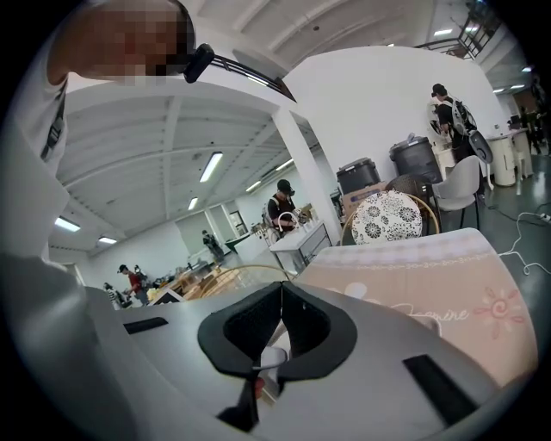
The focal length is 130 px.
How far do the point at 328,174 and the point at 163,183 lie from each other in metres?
5.112

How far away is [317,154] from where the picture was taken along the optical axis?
181.24 inches

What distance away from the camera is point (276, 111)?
1688 millimetres

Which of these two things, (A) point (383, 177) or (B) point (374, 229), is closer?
(B) point (374, 229)

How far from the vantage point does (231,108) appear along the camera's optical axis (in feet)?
5.020

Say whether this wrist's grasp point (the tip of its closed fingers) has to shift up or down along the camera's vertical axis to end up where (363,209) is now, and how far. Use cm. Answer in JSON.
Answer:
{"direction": "up", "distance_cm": 11.4}

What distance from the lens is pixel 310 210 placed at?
5.633 metres

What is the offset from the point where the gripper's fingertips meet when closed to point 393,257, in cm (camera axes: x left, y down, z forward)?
(-34.9, 6.1, 20.9)

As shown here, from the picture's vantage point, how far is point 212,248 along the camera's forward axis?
14.532 feet

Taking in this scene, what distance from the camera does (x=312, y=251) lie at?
1425 mm

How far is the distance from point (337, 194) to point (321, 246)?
6.854 feet

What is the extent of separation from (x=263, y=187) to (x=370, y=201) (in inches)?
183.91

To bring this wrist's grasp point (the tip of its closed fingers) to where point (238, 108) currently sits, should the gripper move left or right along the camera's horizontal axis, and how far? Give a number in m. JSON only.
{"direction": "left", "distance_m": 0.645}

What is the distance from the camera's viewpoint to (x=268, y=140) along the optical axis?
9.925ft

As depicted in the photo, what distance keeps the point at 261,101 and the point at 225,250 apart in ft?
15.193

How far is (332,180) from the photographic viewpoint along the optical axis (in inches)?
180.26

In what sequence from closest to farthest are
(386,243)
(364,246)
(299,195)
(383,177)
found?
(386,243) < (364,246) < (383,177) < (299,195)

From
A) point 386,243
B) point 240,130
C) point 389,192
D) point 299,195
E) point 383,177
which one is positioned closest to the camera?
point 386,243

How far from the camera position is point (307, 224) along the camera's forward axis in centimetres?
153.9

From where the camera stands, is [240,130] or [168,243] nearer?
[240,130]

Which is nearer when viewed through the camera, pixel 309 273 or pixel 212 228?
pixel 309 273

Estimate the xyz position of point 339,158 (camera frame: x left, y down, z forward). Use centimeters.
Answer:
(-110.6, -114.1, 219.3)

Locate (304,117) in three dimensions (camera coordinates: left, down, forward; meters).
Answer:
(-0.465, -2.009, 2.154)

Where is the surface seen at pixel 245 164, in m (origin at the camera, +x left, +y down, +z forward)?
(1.075, -1.717, 3.765)

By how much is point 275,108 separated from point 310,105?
3.332 feet

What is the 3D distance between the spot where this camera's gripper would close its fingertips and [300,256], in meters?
1.235

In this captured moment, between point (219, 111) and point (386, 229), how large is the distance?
92.90 inches
